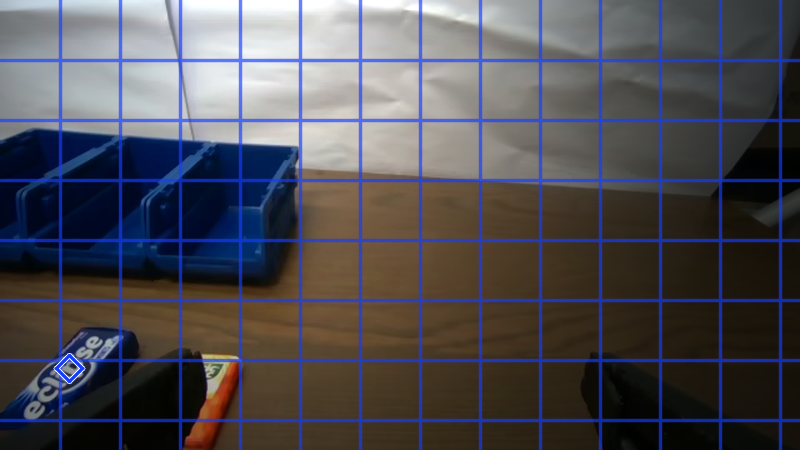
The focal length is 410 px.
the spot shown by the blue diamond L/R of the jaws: left
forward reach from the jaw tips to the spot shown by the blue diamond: 0.107 m
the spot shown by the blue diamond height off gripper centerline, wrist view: down 0.125 m
